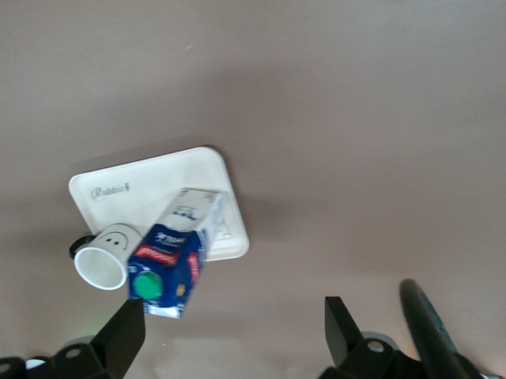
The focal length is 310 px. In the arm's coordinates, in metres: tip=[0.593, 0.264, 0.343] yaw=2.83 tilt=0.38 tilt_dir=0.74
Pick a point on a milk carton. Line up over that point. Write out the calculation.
Milk carton: at (166, 264)
Spot straight below the gripper: (288, 133)
Gap right in the image ≈ -0.129 m
Gap up in the image ≈ -0.117 m
Image right, in the arm's axes = (cos(yaw), sin(yaw)) = (cos(2.83), sin(2.83)) = (-0.952, 0.307)
Image up, in the arm's axes = (-sin(yaw), cos(yaw)) = (-0.307, -0.952)
Move = gap right × image right + gap up × image up = -0.129 × (-0.952, 0.307) + (-0.117) × (-0.307, -0.952) = (0.159, 0.072) m
Target = tip + move = (0.593, 0.264) + (0.159, 0.072) = (0.752, 0.336) m
Length of the move = √(0.159² + 0.072²) = 0.175 m
Lined up to begin with (within 0.02 m)? 0.175 ≥ 0.02, so no
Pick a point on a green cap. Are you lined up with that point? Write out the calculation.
Green cap: at (148, 286)
Spot straight below the gripper: (288, 133)
Gap right in the image ≈ -0.145 m
Gap up in the image ≈ -0.135 m
Image right, in the arm's axes = (cos(yaw), sin(yaw)) = (cos(2.83), sin(2.83)) = (-0.952, 0.307)
Image up, in the arm's axes = (-sin(yaw), cos(yaw)) = (-0.307, -0.952)
Move = gap right × image right + gap up × image up = -0.145 × (-0.952, 0.307) + (-0.135) × (-0.307, -0.952) = (0.179, 0.084) m
Target = tip + move = (0.593, 0.264) + (0.179, 0.084) = (0.772, 0.348) m
Length of the move = √(0.179² + 0.084²) = 0.198 m
Lined up (within 0.02 m)? 0.198 ≥ 0.02, so no
